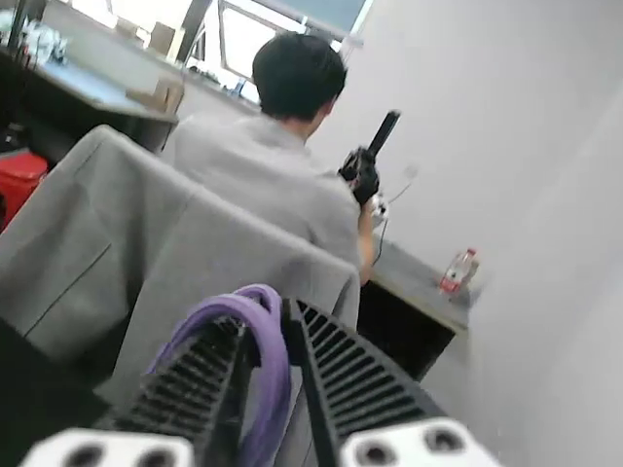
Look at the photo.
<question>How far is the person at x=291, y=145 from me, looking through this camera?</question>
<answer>approx. 30.4 inches</answer>
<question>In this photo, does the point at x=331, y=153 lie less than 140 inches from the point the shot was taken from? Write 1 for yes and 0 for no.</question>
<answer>1</answer>
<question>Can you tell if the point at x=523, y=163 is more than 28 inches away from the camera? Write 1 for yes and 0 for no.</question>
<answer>1</answer>
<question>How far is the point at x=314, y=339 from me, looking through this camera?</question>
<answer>approx. 4.4 inches</answer>
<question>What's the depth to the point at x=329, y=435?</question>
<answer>approx. 3.3 inches</answer>
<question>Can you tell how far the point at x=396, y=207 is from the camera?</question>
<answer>approx. 69.6 inches</answer>
